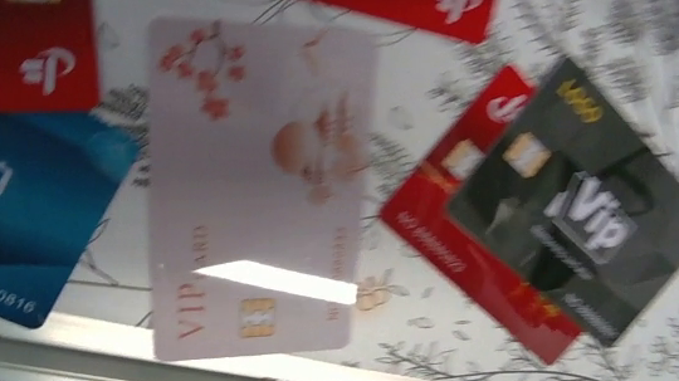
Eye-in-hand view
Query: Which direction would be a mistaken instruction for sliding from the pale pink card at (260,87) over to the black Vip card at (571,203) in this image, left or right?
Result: left
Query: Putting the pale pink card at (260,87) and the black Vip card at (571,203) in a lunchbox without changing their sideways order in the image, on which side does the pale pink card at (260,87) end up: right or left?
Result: left
